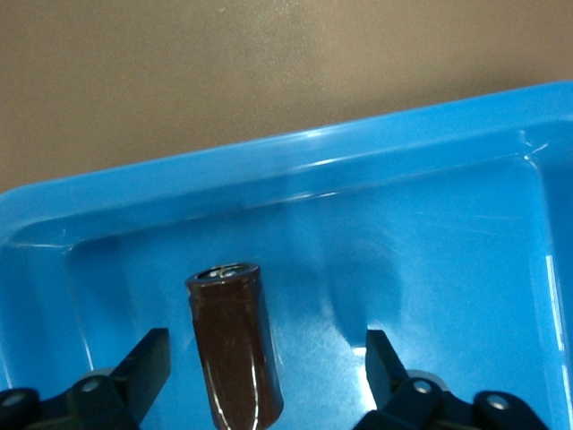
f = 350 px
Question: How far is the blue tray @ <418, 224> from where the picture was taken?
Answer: 15.5 centimeters.

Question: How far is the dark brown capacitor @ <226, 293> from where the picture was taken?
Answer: 12.9 centimeters.

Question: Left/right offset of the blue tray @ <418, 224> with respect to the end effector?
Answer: 6.8 centimeters to the right.

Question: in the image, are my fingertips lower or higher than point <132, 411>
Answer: Higher.

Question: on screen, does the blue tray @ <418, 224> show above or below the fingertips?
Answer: Above.

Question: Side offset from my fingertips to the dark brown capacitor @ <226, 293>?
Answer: 1.3 centimeters to the left.

